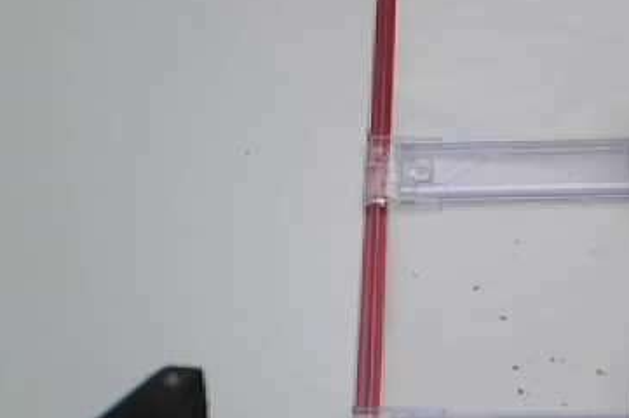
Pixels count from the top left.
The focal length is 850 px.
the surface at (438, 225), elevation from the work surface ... 0.0 cm
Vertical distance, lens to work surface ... 32.6 cm
